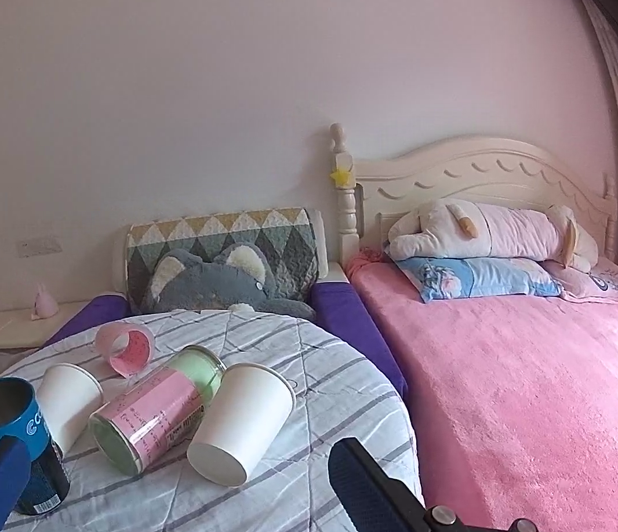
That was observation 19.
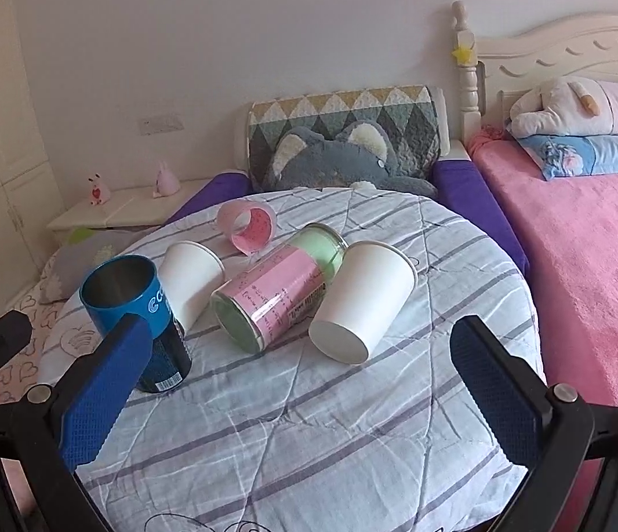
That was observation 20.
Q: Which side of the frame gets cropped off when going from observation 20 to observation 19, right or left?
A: left
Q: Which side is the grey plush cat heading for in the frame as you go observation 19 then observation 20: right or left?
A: right
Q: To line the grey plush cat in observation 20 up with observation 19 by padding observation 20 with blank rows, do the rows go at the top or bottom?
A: top
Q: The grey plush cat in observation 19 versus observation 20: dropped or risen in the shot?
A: dropped
